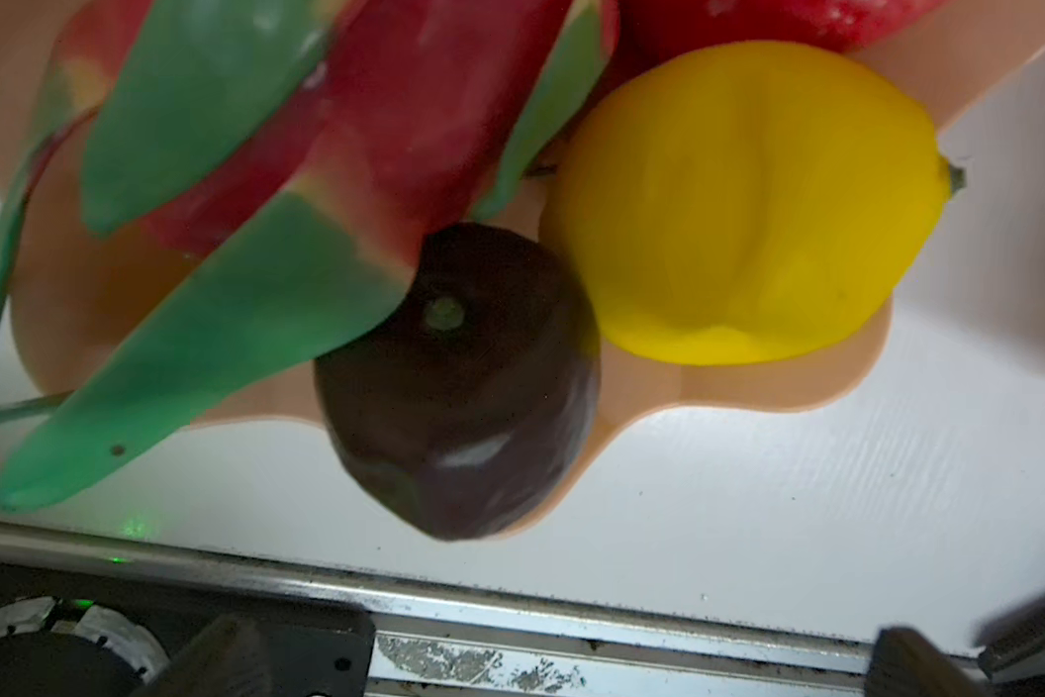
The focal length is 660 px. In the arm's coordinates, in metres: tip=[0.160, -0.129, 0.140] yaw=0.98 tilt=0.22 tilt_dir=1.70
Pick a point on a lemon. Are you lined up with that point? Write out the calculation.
Lemon: pixel (751, 193)
Spot straight below the gripper: (534, 491)
Offset right in the image ≈ 0.042 m
Offset up in the image ≈ 0.054 m
Image right, in the arm's axes = (cos(yaw), sin(yaw)) = (cos(0.98), sin(0.98)) = (0.557, 0.830)
Image up, in the arm's axes = (-sin(yaw), cos(yaw)) = (-0.830, 0.557)
Move = offset right × image right + offset up × image up = 0.042 × (0.557, 0.830) + 0.054 × (-0.830, 0.557) = (-0.021, 0.065) m
Target = tip + move = (0.160, -0.129) + (-0.021, 0.065) = (0.139, -0.064) m
Distance to move = √((-0.021)² + 0.065²) = 0.068 m
Lined up (within 0.02 m)? 0.068 ≥ 0.02, so no
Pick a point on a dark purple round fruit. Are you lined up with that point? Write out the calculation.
Dark purple round fruit: pixel (461, 391)
Spot straight below the gripper: (534, 491)
Offset right in the image ≈ -0.013 m
Offset up in the image ≈ 0.023 m
Image right, in the arm's axes = (cos(yaw), sin(yaw)) = (cos(0.98), sin(0.98)) = (0.557, 0.830)
Image up, in the arm's axes = (-sin(yaw), cos(yaw)) = (-0.830, 0.557)
Move = offset right × image right + offset up × image up = -0.013 × (0.557, 0.830) + 0.023 × (-0.830, 0.557) = (-0.026, 0.002) m
Target = tip + move = (0.160, -0.129) + (-0.026, 0.002) = (0.134, -0.127) m
Distance to move = √((-0.026)² + 0.002²) = 0.026 m
Lined up (within 0.02 m)? 0.026 ≥ 0.02, so no
